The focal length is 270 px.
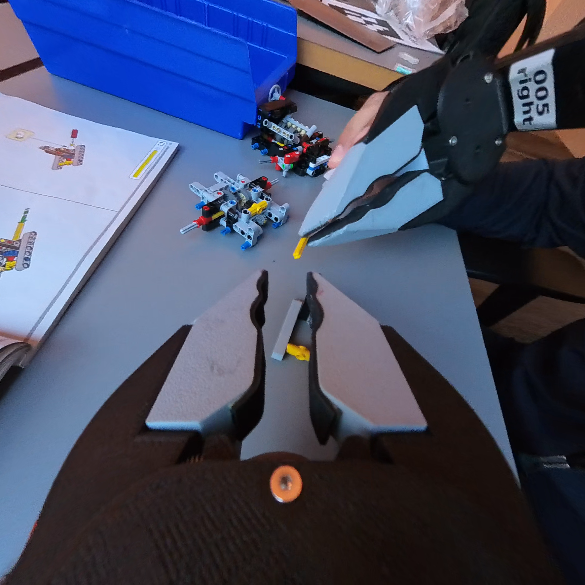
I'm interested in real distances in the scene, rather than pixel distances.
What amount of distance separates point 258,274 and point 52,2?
0.412m

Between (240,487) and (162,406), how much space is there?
0.031 m

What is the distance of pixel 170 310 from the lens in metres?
0.199

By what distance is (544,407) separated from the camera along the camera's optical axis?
0.802ft

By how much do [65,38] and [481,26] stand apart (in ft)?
3.229

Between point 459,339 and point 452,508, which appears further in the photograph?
point 459,339

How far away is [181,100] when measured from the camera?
1.090 ft

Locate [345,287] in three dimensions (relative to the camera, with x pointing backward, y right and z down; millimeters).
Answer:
(-250, 49, -4)

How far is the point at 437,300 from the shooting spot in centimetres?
26.6

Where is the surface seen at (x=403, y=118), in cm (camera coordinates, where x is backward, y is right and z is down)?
(-16.2, 6.6, -10.4)

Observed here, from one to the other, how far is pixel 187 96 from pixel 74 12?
4.94 inches

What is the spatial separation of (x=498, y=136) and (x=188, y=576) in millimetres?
262

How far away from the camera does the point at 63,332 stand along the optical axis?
17.3 cm

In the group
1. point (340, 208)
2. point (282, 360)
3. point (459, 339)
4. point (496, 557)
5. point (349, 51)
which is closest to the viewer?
point (496, 557)

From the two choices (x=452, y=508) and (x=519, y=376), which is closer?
(x=452, y=508)

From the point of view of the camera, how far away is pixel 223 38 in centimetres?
26.9

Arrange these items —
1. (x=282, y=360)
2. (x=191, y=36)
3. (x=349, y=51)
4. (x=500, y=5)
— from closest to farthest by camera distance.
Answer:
(x=282, y=360) → (x=191, y=36) → (x=349, y=51) → (x=500, y=5)

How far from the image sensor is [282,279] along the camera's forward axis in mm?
239

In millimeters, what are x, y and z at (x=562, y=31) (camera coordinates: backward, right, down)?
(-2879, 2806, -2711)

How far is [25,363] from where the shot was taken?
156 mm

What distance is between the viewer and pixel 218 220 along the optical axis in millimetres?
254

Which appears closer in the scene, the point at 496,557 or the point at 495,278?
the point at 496,557

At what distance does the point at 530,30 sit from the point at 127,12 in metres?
1.060
